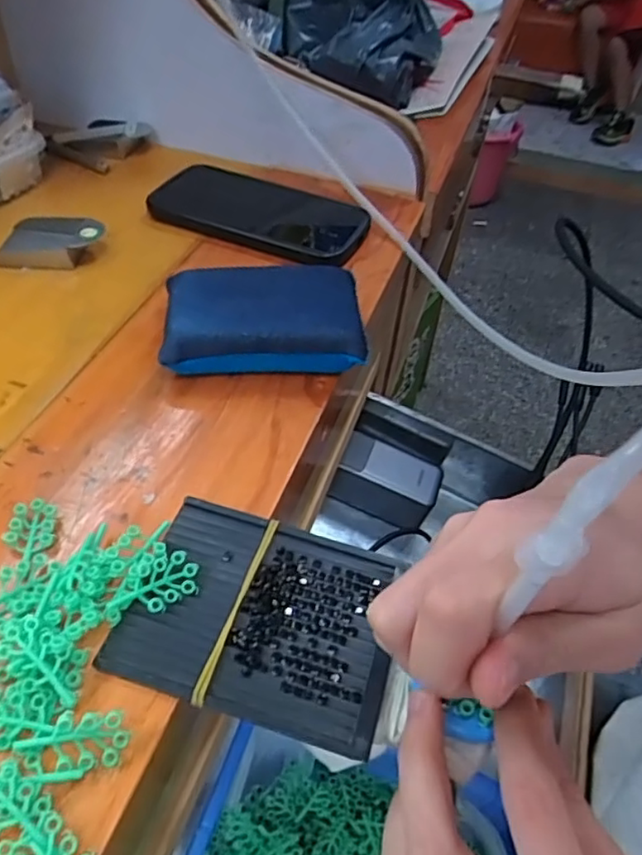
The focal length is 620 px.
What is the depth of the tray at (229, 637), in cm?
25.6
